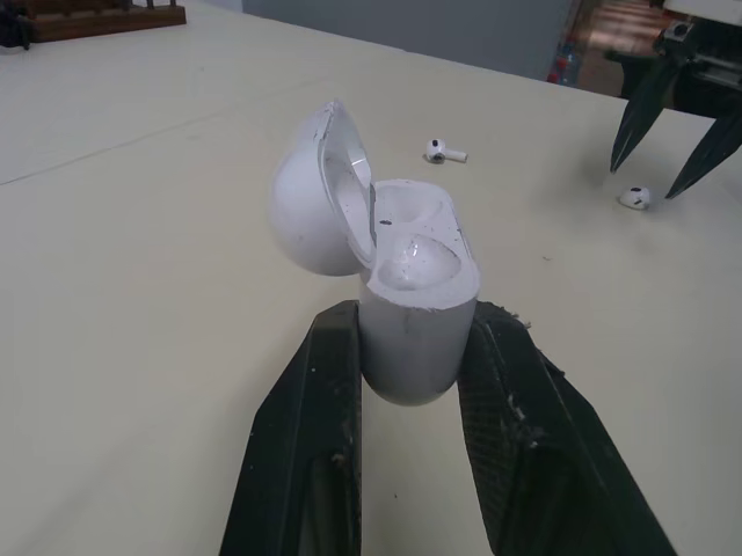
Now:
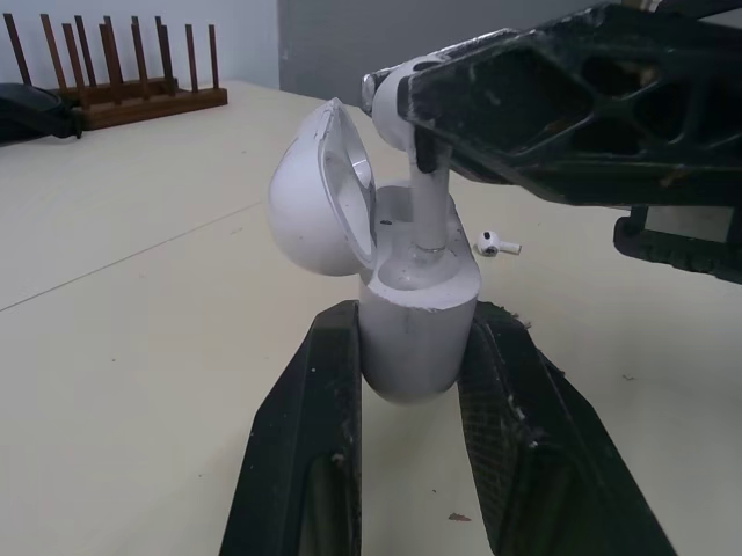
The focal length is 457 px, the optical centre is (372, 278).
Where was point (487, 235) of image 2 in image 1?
[435, 143]
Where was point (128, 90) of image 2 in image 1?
[78, 2]
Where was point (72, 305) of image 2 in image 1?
[18, 200]
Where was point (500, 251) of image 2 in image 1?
[447, 159]
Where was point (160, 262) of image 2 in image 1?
[109, 165]
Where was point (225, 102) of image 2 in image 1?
[183, 21]
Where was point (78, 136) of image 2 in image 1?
[25, 47]
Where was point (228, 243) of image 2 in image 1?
[179, 150]
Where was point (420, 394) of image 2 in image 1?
on the gripper
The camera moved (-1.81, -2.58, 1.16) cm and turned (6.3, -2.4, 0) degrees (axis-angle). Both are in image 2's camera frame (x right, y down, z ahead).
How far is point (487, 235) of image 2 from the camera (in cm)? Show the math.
Same point in image 1: (435, 143)
Lens distortion: small
With the camera's turn undone = (435, 143) rotated by (-6.3, 2.4, 0) degrees = (453, 195)
Disparity in y = 195 - 235 = -40 px
Pixels from centre = 195 - 278 = -83 px
Depth = (focal length * move down - pixels from centre * move ahead) / disparity = (457 * (-2.58) - (-83) * 1.16) / (-40) = (-1179.06 - (-96.28)) / (-40) = -1082.78 / (-40) = 27.1 cm
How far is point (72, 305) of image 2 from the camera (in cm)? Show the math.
Same point in image 1: (18, 200)
Lens distortion: too large to triangulate
Estimated depth ≈ 20.9 cm
